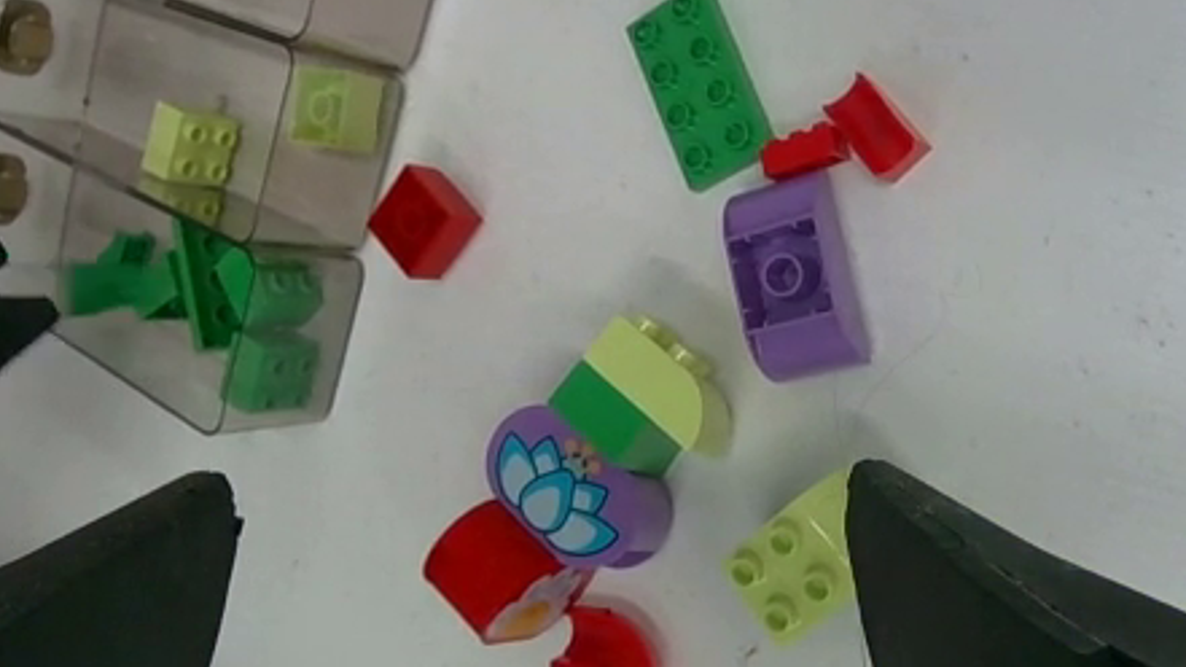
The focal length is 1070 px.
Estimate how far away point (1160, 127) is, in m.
0.29
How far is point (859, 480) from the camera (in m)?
0.14
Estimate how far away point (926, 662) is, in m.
0.12
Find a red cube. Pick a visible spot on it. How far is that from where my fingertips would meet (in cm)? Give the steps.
Where the fingertips would meet: pixel (537, 489), depth ≈ 14.9 cm
Red cube: pixel (426, 219), depth ≈ 40.4 cm
Ahead = object depth − fingertip depth = 40.4 − 14.9 = 25.5 cm
Right of the fingertips ≈ -5.1 cm
Down from the fingertips ≈ -6.9 cm
Total distance = √(ahead² + right² + down²) = √(25.5² + (-5.1)² + (-6.9)²) = 26.9 cm
